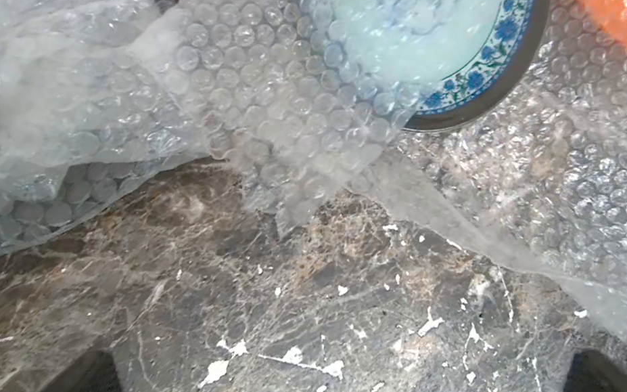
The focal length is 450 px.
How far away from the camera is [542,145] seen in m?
0.279

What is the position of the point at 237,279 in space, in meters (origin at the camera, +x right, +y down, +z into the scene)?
(-0.035, 0.035, 0.226)

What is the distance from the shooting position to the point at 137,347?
214 millimetres

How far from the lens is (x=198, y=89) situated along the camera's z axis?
20.1cm

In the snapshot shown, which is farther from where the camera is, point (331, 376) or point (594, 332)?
point (594, 332)

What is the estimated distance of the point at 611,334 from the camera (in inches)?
11.47

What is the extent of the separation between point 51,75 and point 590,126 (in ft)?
1.011

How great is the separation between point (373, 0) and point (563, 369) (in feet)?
0.754

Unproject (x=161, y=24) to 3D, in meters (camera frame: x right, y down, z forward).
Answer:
(-0.066, -0.071, 0.195)

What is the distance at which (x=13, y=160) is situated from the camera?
0.575ft

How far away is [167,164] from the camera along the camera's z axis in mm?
199

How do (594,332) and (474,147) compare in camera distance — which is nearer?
(474,147)

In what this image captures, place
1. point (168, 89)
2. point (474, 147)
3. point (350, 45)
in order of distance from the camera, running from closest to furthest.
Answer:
point (168, 89), point (350, 45), point (474, 147)

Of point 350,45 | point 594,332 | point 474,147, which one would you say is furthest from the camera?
point 594,332

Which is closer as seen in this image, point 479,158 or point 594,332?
point 479,158

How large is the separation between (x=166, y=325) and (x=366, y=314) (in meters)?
0.096

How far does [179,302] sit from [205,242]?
0.026 metres

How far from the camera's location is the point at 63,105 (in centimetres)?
17.7

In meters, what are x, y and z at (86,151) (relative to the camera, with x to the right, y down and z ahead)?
(-0.087, -0.017, 0.180)

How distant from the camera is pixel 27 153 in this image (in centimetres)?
17.6

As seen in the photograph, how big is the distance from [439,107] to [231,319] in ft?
0.463

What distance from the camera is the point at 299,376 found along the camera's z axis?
0.769ft

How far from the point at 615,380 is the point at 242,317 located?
168mm
